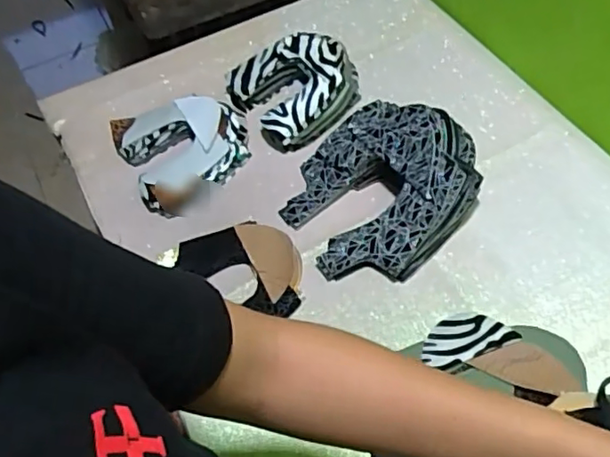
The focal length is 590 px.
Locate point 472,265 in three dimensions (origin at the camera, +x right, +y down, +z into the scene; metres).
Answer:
(0.187, 0.041, 0.658)

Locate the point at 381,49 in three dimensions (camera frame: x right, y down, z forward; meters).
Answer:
(0.114, -0.269, 0.889)

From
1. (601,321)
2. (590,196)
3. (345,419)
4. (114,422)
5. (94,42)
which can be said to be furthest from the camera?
(94,42)

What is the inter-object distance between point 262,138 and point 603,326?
46.4 centimetres

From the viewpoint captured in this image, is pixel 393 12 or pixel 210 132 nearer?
pixel 210 132

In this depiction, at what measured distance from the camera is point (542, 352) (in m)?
0.59

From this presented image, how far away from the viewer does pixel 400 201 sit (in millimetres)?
661

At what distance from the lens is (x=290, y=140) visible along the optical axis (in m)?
0.75

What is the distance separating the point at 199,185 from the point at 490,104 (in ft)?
1.32

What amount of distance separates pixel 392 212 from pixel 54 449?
1.661 feet

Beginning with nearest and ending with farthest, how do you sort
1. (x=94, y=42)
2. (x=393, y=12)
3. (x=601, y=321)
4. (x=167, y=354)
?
(x=167, y=354) → (x=601, y=321) → (x=393, y=12) → (x=94, y=42)

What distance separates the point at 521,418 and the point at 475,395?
2.7 cm

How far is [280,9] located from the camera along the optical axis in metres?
0.95

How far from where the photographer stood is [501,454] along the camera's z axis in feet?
1.08

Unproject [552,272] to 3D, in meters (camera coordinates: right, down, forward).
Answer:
(0.272, 0.048, 0.650)

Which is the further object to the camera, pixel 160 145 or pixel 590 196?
pixel 160 145

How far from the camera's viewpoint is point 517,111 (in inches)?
31.15

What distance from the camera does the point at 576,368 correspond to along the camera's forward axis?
1.903 feet

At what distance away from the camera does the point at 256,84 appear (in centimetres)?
80.5

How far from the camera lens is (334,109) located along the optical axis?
769 mm

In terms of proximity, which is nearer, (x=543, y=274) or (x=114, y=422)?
(x=114, y=422)

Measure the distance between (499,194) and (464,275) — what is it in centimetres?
12.9

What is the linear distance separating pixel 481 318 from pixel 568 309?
9.6cm
